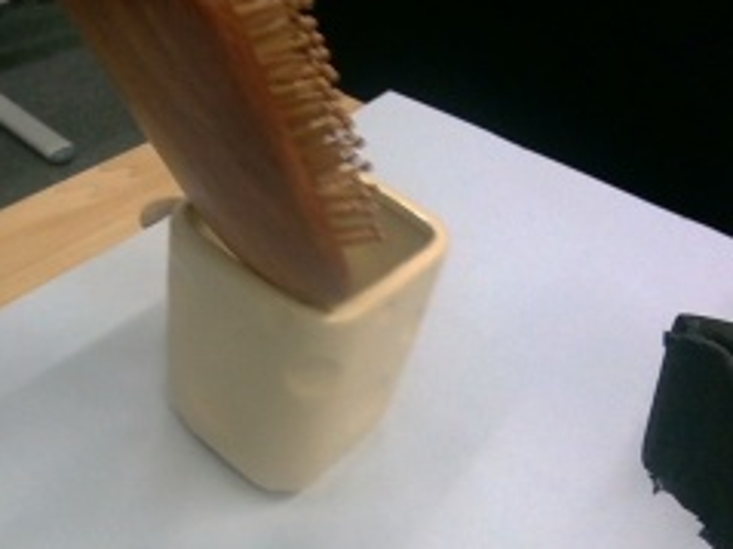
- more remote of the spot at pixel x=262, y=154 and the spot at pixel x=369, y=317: the spot at pixel x=369, y=317
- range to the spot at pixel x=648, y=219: 51.8 cm
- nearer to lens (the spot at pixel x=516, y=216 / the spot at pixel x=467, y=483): the spot at pixel x=467, y=483
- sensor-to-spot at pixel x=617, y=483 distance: 32.7 cm
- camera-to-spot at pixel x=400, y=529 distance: 27.9 cm
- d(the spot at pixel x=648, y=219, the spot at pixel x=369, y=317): 36.3 cm
